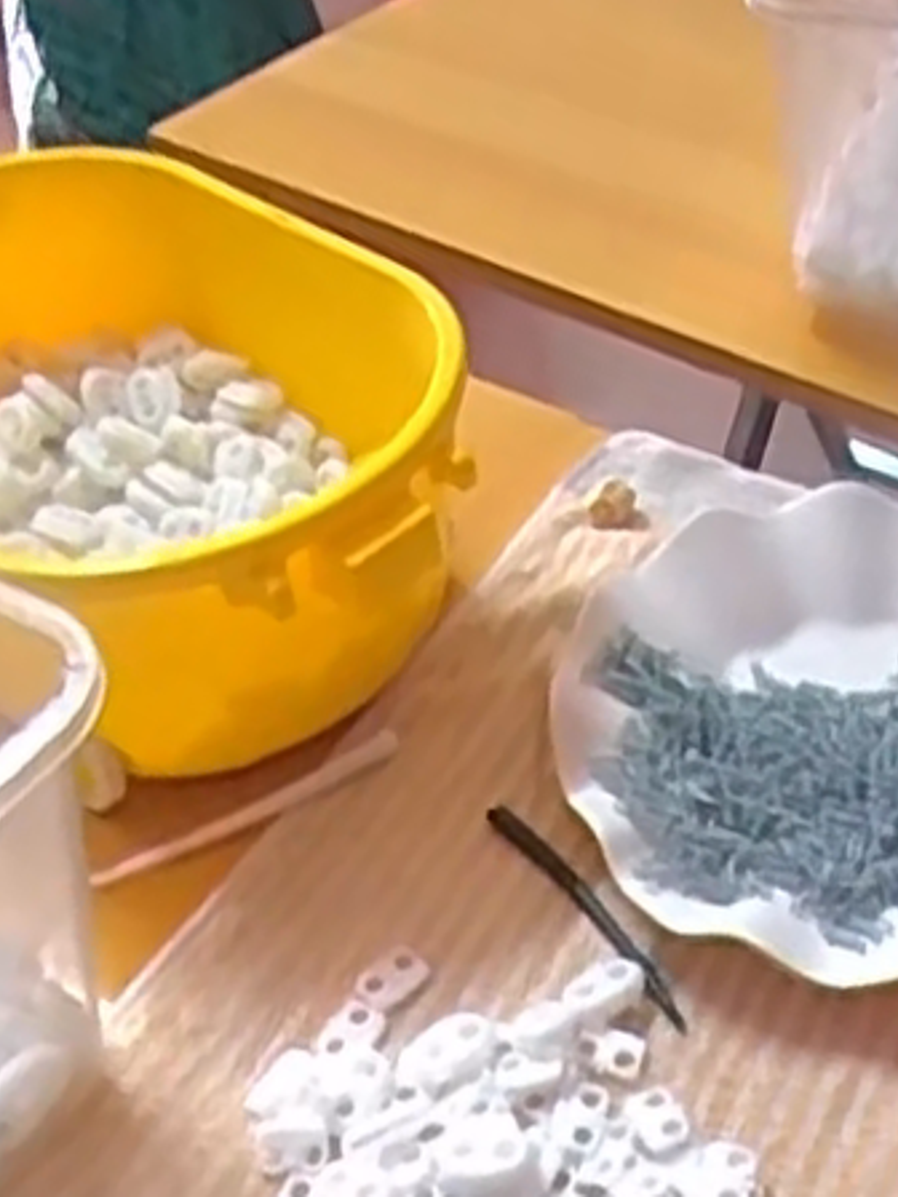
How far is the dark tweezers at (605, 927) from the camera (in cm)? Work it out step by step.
Edge pixels: (488, 808), (687, 1026)
Real span across the line of sight ≈ 8.0 cm
Span in the image = √((687 − 488)² + (1026 − 808)²) = 295 px
Focal length ≈ 1700 px
Depth = focal length × real span ÷ span in the image = 1700 × 8.0 ÷ 295 = 46.1 cm
